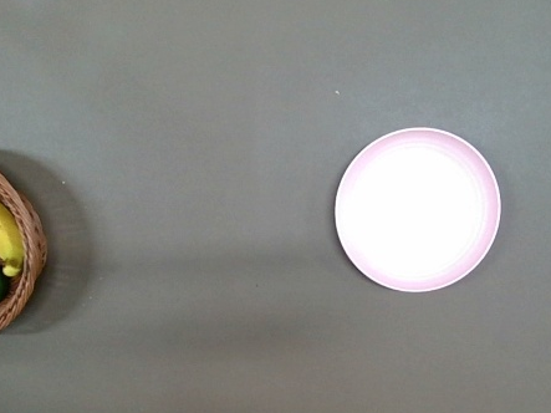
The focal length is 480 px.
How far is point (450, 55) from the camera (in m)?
0.566
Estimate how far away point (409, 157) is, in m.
0.578
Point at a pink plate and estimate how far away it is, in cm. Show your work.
Location: (418, 195)
Edge pixels: (359, 268), (476, 151)
Apparent size = sqrt((476 - 359)^2 + (268 - 151)^2) = 165 px
True size ≈ 19.5 cm
Depth = focal length * true size / apparent size = 480 * 19.5 / 165 = 56.7 cm
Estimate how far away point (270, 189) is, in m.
0.609
